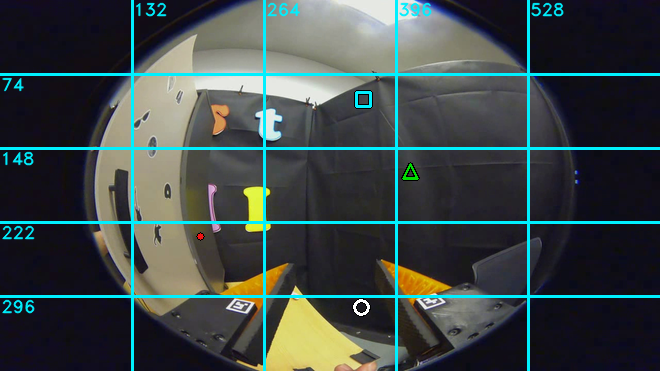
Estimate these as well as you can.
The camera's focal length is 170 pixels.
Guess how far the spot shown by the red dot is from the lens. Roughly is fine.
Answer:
The spot shown by the red dot has a depth from the camera of 378 mm.
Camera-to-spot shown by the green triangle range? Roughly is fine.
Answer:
The spot shown by the green triangle appears at a camera distance of 625 mm.
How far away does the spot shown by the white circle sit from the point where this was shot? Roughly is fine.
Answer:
In this image, the depth of the spot shown by the white circle is roughly 741 mm.
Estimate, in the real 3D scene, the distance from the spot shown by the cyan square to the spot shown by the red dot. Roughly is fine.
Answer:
The distance from the spot shown by the cyan square to the spot shown by the red dot is 1048 mm.
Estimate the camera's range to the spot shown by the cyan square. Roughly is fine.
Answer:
The range from the camera to the spot shown by the cyan square is 804 mm.
